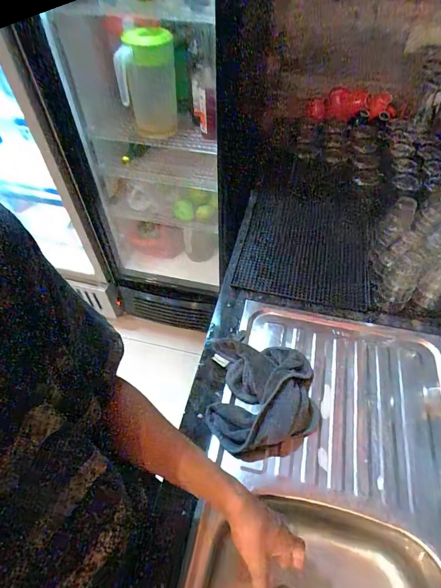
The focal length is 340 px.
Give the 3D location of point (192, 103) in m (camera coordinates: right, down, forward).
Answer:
(-0.083, -0.560, 1.013)

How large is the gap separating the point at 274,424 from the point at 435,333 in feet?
1.340

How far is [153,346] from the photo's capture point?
164.0 centimetres

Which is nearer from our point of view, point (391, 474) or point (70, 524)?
point (70, 524)

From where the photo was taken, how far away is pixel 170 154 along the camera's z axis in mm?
1075

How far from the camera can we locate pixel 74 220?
49.77 inches

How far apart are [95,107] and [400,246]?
2.945 feet

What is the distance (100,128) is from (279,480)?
1.052 metres

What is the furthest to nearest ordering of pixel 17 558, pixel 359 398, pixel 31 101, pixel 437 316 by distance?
1. pixel 31 101
2. pixel 437 316
3. pixel 359 398
4. pixel 17 558

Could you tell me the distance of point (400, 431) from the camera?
603 mm

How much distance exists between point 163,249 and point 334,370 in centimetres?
95.0

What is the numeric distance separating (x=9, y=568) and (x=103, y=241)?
3.567 ft

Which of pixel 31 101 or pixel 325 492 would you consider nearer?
pixel 325 492

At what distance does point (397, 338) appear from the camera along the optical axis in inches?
27.04

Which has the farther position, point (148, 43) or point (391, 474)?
point (148, 43)

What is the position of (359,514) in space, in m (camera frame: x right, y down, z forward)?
(0.204, 0.323, 0.505)

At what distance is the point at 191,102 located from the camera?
101.2cm

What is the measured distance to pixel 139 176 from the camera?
1183 mm

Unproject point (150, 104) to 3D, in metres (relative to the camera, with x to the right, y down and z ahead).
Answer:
(-0.197, -0.534, 0.972)

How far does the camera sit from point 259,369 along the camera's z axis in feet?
2.007

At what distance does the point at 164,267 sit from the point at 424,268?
3.377 ft

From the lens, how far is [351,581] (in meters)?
0.532

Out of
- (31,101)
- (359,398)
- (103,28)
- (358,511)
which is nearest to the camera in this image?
(358,511)
